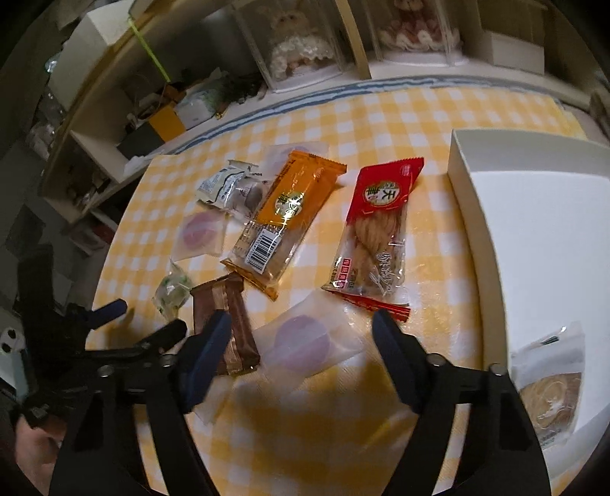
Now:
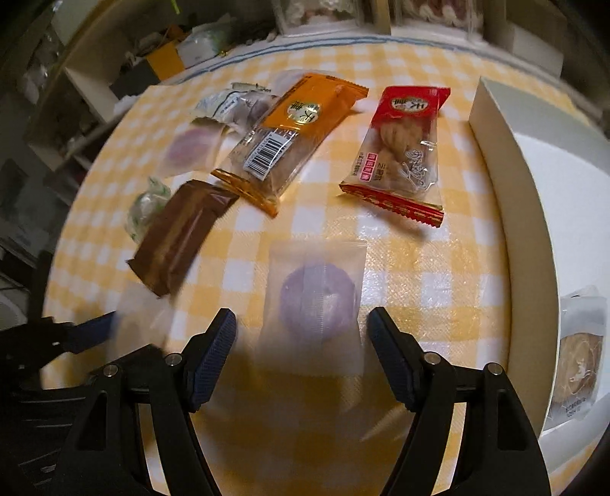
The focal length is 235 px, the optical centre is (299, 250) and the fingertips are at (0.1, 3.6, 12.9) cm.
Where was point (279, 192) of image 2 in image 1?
[277, 277]
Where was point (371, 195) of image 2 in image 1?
[348, 297]
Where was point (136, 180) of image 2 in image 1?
[156, 257]
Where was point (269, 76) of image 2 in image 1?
[261, 148]
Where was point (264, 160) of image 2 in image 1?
[260, 256]
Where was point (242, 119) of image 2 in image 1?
[240, 205]
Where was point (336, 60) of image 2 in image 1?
[320, 124]
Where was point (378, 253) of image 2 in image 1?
[358, 331]
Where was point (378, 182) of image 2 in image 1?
[351, 288]
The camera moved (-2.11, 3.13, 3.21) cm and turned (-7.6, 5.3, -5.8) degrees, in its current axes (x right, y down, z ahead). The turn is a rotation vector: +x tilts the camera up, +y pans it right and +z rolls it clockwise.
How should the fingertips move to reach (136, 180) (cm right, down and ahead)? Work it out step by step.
Match in image 1: (156, 257)
Lens distortion: too large to triangulate
Estimated depth ~ 19.1 cm
Right of the camera ~ -16.8 cm
Down from the camera ~ -7.2 cm
From the fingertips = (right, down, depth) - fingertips = (-16.8, -7.2, 19.1) - (0.1, 3.6, 12.9) = (-16.9, -10.8, 6.2) cm
Would closing now pinch that exact spot? no
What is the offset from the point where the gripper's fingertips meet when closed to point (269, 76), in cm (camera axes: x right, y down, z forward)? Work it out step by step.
Match in image 1: (261, 148)
Lens distortion: too large to triangulate
Estimated depth ~ 20.0 cm
Right of the camera ~ -3.2 cm
Down from the camera ~ -18.7 cm
From the fingertips = (right, down, depth) - fingertips = (-3.2, -18.7, 20.0) - (0.1, 3.6, 12.9) = (-3.3, -22.3, 7.1) cm
Would closing now pinch that exact spot? no
